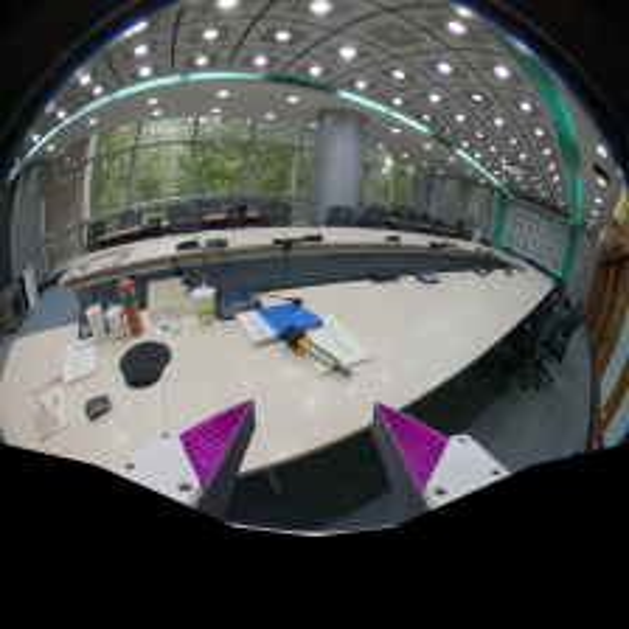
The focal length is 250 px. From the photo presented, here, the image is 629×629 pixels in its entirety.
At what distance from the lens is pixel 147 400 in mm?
543

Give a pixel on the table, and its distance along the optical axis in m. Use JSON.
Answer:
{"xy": [422, 338], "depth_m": 0.986}

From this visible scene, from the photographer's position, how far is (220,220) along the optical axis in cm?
353.6

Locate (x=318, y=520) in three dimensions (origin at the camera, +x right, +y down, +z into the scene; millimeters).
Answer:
(19, 1039, 892)

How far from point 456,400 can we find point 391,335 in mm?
1241

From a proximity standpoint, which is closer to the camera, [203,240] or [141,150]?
[203,240]

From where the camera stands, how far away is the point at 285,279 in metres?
2.566

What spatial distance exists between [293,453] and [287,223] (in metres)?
3.500

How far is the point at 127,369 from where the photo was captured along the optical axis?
61.9 centimetres

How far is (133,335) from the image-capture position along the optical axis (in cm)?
77.4

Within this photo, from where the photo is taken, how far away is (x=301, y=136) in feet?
16.894

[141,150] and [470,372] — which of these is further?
[141,150]

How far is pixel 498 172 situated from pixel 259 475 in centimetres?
898.6

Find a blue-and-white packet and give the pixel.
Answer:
[282, 324]

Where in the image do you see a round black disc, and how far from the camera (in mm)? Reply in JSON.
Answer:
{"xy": [144, 363], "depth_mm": 658}

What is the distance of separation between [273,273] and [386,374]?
6.361ft

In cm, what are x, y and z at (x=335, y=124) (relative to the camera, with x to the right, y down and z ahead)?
(38.2, -349.6, 353.6)

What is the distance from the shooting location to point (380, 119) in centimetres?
372.7

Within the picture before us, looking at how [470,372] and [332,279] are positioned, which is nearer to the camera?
[470,372]

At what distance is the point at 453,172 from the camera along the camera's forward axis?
22.573ft
